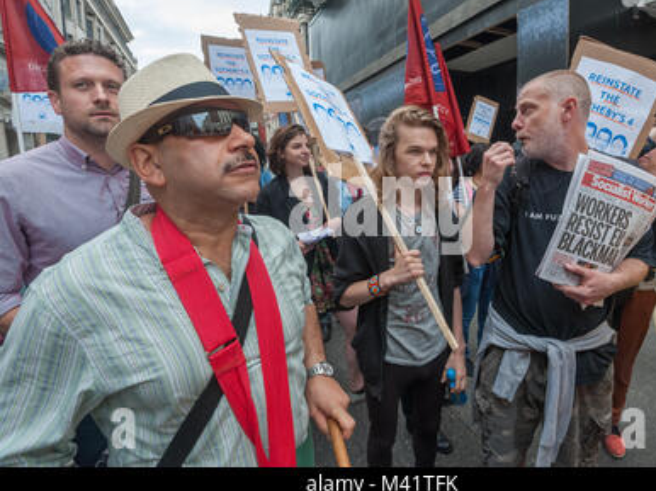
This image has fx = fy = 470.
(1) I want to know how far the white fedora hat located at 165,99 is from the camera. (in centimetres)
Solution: It's roughly 92.5 cm from the lens.
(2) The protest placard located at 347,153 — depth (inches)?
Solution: About 52.7 in.
